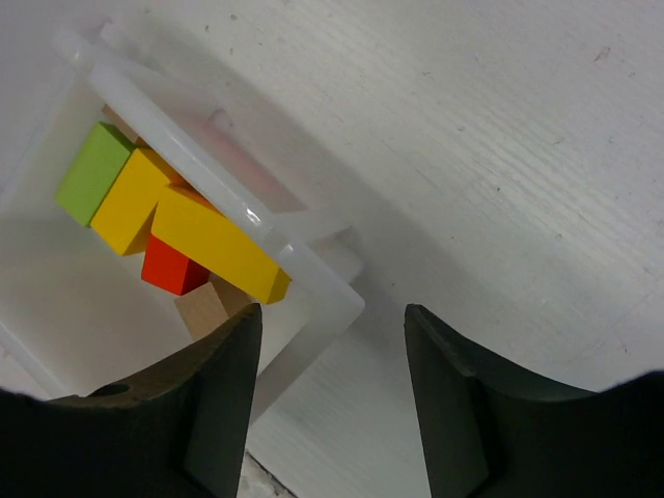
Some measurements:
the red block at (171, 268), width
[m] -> 0.030 m or so.
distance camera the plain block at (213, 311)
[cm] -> 20.1 cm.
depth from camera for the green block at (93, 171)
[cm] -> Maybe 19.9 cm.
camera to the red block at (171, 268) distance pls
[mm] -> Close to 198 mm.
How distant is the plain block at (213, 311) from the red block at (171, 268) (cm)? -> Looks like 2.9 cm.
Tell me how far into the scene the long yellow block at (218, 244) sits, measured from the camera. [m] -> Close to 0.182 m.
